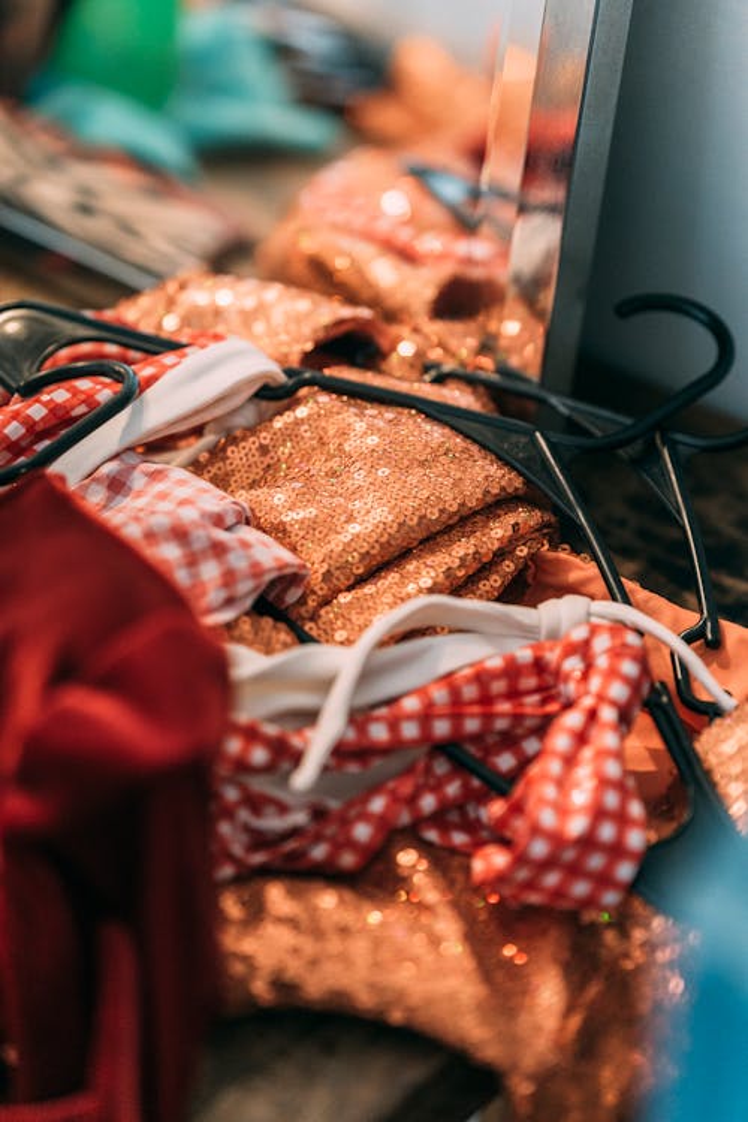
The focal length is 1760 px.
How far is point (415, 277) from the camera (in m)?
1.090
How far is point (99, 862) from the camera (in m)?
0.672
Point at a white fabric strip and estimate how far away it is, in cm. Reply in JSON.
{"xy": [177, 404], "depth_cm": 86.4}
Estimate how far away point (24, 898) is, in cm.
66.9
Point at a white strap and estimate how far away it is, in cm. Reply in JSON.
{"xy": [483, 626], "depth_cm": 79.4}
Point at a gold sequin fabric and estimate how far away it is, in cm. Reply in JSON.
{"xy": [374, 497], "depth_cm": 85.3}
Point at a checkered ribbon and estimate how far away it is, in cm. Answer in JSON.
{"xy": [448, 805], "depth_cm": 77.2}
